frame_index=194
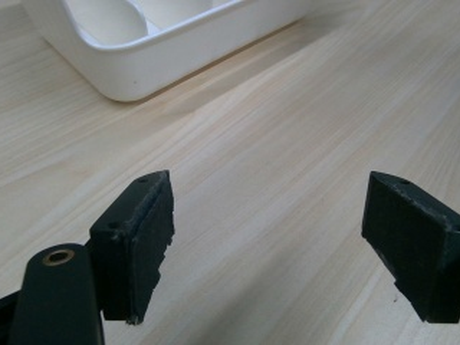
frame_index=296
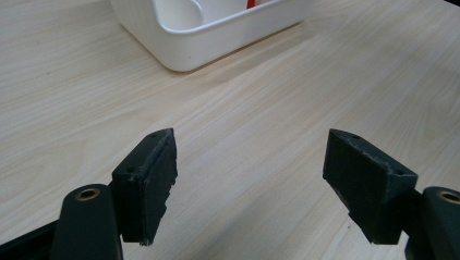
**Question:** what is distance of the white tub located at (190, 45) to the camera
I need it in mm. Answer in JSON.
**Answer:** {"estimate_mm": 201}

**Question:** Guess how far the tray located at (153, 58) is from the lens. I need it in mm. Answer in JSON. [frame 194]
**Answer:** {"estimate_mm": 196}

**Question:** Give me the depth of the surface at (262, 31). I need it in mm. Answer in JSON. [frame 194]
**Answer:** {"estimate_mm": 261}

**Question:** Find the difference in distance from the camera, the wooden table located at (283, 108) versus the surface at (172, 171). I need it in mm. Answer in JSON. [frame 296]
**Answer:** {"estimate_mm": 124}

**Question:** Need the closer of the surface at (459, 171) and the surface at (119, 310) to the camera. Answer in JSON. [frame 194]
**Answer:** {"estimate": "surface at (119, 310)"}

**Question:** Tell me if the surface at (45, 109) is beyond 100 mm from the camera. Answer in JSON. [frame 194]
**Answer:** {"estimate": true}

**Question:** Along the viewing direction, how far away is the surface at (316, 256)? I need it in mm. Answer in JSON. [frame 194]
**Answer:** {"estimate_mm": 166}

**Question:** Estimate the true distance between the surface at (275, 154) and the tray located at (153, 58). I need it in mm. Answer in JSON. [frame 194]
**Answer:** {"estimate_mm": 98}

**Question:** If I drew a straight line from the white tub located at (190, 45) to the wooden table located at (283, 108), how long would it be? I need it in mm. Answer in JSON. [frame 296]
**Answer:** {"estimate_mm": 100}

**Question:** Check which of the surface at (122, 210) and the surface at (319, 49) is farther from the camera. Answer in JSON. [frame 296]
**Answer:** {"estimate": "surface at (319, 49)"}

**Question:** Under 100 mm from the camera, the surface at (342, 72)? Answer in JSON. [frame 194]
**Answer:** {"estimate": false}

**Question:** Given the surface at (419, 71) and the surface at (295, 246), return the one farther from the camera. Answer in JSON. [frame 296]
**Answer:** {"estimate": "surface at (419, 71)"}

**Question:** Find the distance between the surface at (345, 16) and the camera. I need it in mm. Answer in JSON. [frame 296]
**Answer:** {"estimate_mm": 341}

